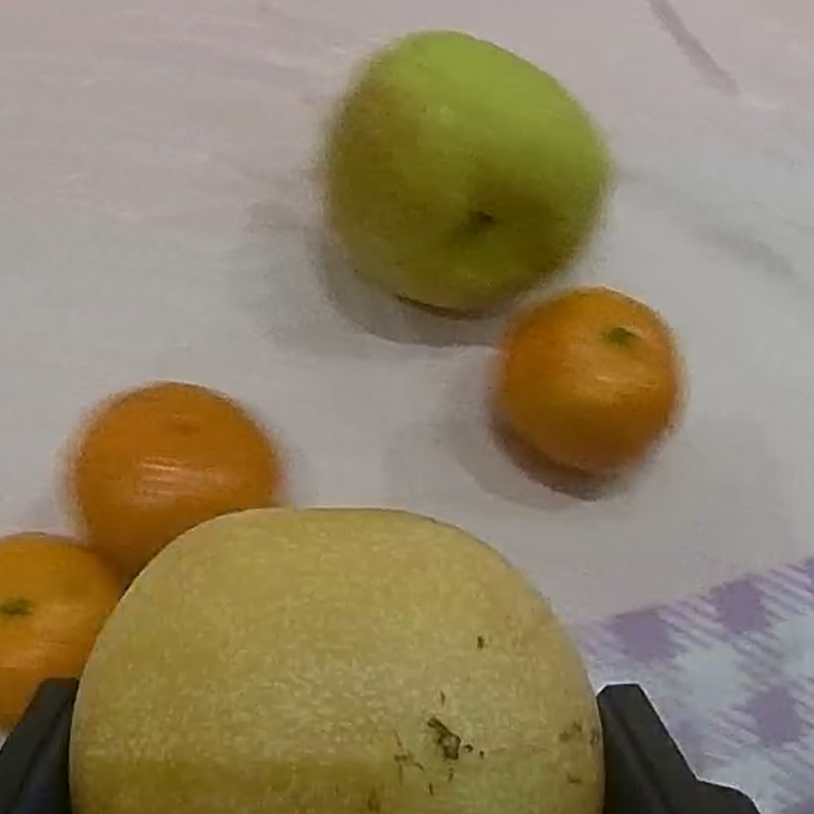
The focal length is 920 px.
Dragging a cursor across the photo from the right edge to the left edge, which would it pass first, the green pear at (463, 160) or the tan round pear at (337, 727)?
the green pear

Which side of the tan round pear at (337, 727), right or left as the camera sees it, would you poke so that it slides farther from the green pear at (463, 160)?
right

